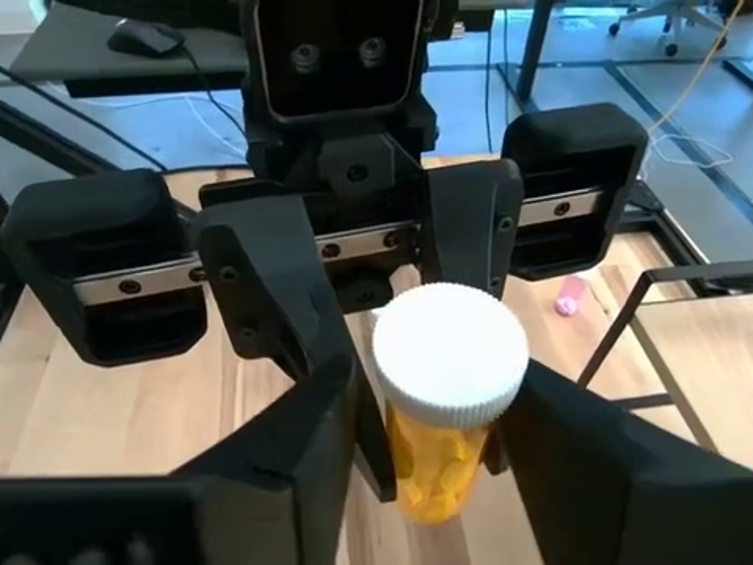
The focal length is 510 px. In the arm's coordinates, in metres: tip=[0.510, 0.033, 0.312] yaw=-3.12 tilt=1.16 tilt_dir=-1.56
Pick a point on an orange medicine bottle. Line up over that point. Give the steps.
Orange medicine bottle: pixel (449, 342)
Going straight down, the gripper lands at: (433, 367)
Error right in the picture ≈ 0.001 m
Error up in the picture ≈ -0.011 m (measured in the arm's xy plane; from this camera angle, the point appears above the landing spot)
Picture right, in the arm's axes = (cos(yaw), sin(yaw)) = (cos(-3.12), sin(-3.12)) = (-1.000, -0.022)
Picture up, in the arm's axes = (-sin(yaw), cos(yaw)) = (0.022, -1.000)
Move = error right × picture right + error up × picture up = 0.001 × (-1.000, -0.022) + (-0.011) × (0.022, -1.000) = (-0.001, 0.011) m
Goal = tip + move = (0.510, 0.033) + (-0.001, 0.011) = (0.509, 0.044) m
Distance to move = √((-0.001)² + 0.011²) = 0.011 m
Lined up already (within 0.02 m)? 0.011 < 0.02, so yes
